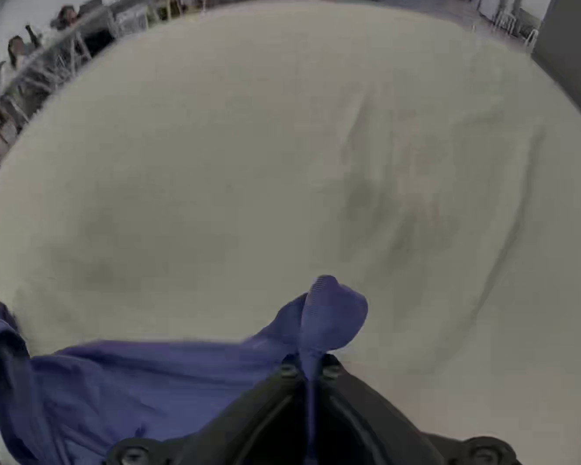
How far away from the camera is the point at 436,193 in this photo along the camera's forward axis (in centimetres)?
22.0

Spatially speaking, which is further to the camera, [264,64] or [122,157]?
[264,64]

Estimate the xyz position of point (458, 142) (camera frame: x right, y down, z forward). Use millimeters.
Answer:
(208, -117, 252)

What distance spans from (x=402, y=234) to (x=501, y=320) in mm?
122

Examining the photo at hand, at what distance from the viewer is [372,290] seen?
0.605 ft

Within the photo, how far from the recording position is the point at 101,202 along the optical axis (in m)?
0.277

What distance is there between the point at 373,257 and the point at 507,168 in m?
0.233

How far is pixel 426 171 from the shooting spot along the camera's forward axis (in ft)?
0.768

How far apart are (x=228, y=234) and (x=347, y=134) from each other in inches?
6.81

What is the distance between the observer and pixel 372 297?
0.182 metres

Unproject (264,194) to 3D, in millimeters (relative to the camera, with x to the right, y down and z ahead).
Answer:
(-26, -37, 240)

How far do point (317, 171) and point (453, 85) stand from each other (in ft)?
1.079

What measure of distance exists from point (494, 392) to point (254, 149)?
33.9cm

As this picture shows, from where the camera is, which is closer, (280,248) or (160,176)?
(280,248)

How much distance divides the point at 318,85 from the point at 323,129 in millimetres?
113

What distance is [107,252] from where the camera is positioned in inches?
9.41

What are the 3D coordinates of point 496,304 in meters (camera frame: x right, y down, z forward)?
(0.180, 0.061, 0.161)

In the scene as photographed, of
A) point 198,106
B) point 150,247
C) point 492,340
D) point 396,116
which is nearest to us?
point 492,340

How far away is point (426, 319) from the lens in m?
0.167

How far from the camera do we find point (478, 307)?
0.535 ft

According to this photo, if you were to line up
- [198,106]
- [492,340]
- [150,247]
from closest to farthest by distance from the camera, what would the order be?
[492,340]
[150,247]
[198,106]

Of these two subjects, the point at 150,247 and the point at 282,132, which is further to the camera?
the point at 282,132

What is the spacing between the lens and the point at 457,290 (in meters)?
0.173
